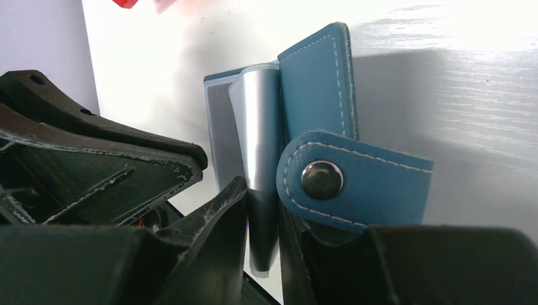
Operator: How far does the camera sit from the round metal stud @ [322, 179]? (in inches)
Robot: 3.2 inches or so.
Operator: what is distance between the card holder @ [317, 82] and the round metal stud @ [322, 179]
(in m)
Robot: Estimated: 0.039 metres.
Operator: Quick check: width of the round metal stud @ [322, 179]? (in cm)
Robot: Just about 1.2 centimetres.
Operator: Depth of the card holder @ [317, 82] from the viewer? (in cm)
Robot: Looks like 10.2 centimetres.
